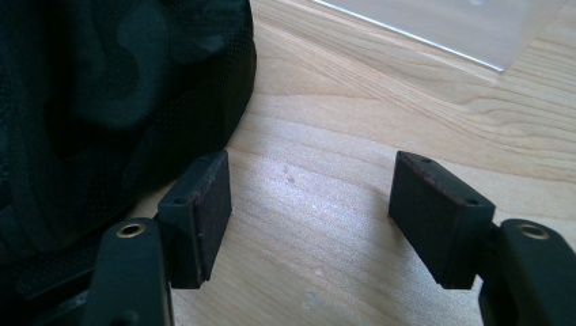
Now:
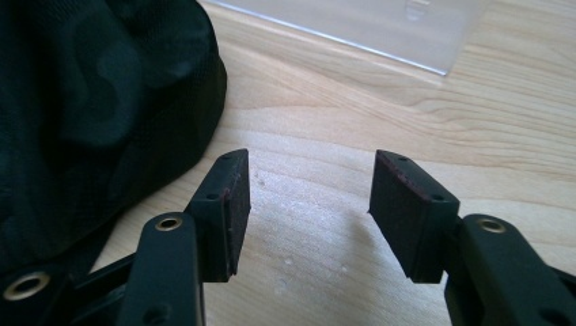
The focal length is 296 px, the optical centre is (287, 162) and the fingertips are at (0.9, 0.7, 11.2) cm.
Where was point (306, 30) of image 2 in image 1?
[347, 12]
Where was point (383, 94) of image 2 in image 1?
[430, 88]
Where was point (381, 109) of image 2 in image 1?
[427, 105]
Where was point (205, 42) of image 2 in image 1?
[240, 14]
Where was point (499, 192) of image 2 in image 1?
[563, 210]
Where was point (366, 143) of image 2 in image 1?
[409, 143]
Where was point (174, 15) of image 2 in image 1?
out of view
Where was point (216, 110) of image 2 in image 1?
[245, 95]
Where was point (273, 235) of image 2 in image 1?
[302, 240]
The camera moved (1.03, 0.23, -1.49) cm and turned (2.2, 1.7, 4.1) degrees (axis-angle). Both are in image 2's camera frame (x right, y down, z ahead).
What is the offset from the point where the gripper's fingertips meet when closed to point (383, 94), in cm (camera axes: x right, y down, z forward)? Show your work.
In image 1: (430, 88)
Lens distortion: small
Corrected for the turn = (430, 88) rotated by (-2.2, -1.7, -4.1) degrees = (413, 91)
Parallax in x = 413 − 383 = 30 px
Pixels from centre = 413 − 287 = 126 px
Depth = (focal length × move right − pixels from centre × move ahead) / parallax = (296 × 1.03 − 126 × (-1.49)) / 30 = (304.88 − (-187.74)) / 30 = 492.62 / 30 = 16.4 cm
Right of the camera = (x − centre x) × depth / focal length = (383 − 287) × 16.4 / 296 = 5.3 cm
Down from the camera = (y − centre y) × depth / focal length = (94 − 162) × 16.4 / 296 = -3.8 cm
Offset = (right, down, depth) − fingertips = (5.3, -3.8, 16.4) − (0.9, 0.7, 11.2) = (4.4, -4.5, 5.2) cm
Is that point where the fingertips would close? no
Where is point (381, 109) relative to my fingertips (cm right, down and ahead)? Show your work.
In image 1: (427, 105)
Lens distortion: small
Corrected for the turn = (427, 105) rotated by (-2.2, -1.7, -4.1) degrees = (412, 108)
Parallax in x = 412 − 381 = 31 px
Pixels from centre = 412 − 287 = 125 px
Depth = (focal length × move right − pixels from centre × move ahead) / parallax = (296 × 1.03 − 125 × (-1.49)) / 31 = (304.88 − (-186.25)) / 31 = 491.13 / 31 = 15.8 cm
Right of the camera = (x − centre x) × depth / focal length = (381 − 287) × 15.8 / 296 = 5.0 cm
Down from the camera = (y − centre y) × depth / focal length = (109 − 162) × 15.8 / 296 = -2.8 cm
Offset = (right, down, depth) − fingertips = (5.0, -2.8, 15.8) − (0.9, 0.7, 11.2) = (4.1, -3.5, 4.6) cm
Is that point where the fingertips would close? no
